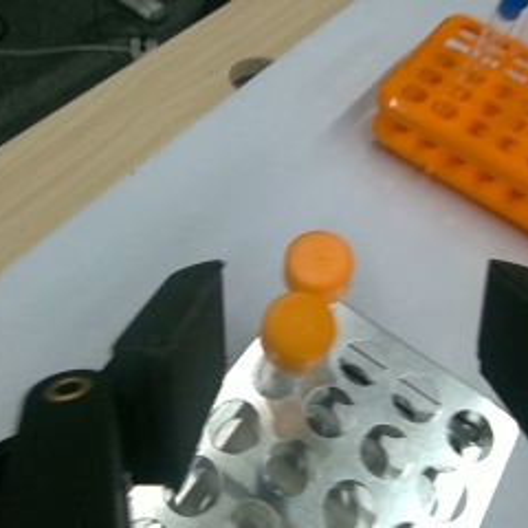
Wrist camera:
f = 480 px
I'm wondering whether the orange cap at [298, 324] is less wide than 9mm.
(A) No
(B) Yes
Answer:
A
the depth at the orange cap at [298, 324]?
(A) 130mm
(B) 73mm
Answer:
A
